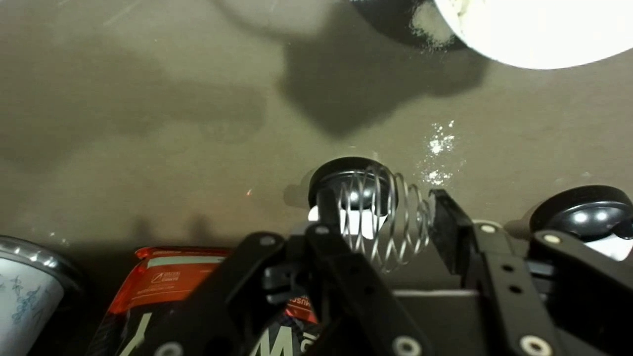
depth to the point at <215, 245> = 476 millimeters
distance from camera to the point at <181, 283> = 425 millimeters
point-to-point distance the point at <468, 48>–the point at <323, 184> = 179 millimeters
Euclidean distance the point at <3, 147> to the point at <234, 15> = 304 millimeters
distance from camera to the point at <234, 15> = 277 millimeters
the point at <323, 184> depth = 373 millimeters
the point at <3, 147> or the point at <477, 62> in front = the point at <477, 62>
